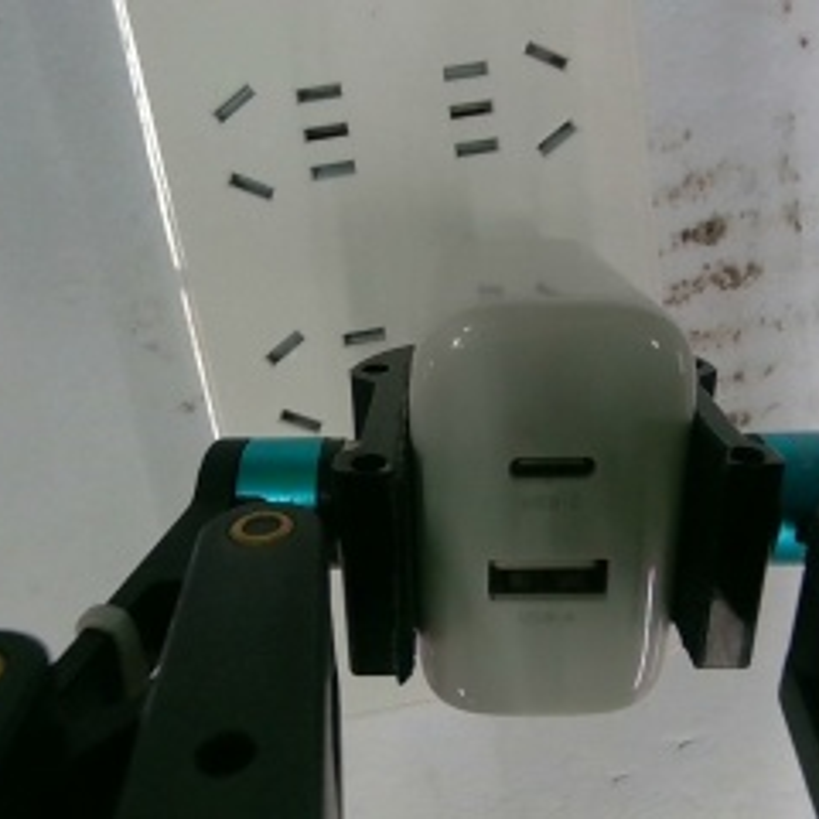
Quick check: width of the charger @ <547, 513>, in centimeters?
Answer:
3.2 cm
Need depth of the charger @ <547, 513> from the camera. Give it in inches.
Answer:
3.6 in
